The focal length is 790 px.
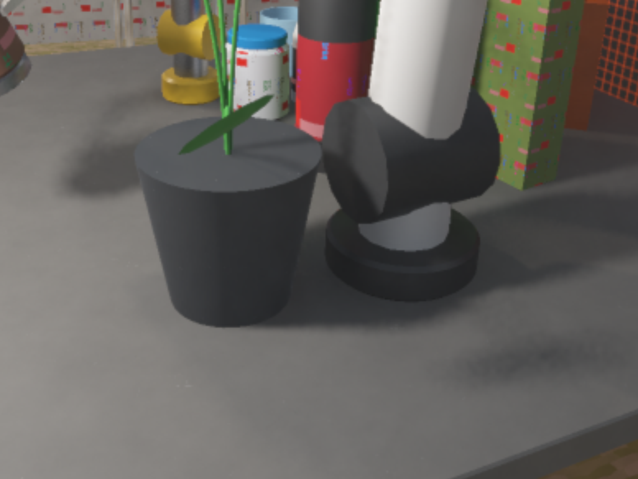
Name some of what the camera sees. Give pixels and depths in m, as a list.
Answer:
- bottle [336,13]: 0.812 m
- jar [262,68]: 0.990 m

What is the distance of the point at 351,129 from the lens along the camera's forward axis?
2.153 ft

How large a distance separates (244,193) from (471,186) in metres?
0.215

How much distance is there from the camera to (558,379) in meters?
0.610

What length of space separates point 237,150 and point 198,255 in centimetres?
9.0

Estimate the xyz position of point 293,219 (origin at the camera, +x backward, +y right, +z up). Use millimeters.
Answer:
(-613, -20, 16)

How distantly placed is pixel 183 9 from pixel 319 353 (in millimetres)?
591

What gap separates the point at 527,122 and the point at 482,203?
9.9 centimetres

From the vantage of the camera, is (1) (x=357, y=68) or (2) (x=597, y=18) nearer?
(1) (x=357, y=68)

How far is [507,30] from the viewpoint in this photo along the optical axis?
32.72 inches

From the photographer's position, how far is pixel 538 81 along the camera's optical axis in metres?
0.818

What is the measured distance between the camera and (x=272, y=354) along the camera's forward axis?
62.4cm

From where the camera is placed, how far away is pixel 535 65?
814mm

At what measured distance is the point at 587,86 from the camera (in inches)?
40.04

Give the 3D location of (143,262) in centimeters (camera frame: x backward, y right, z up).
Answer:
(-73.1, -16.1, -2.0)

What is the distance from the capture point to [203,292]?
0.629 meters
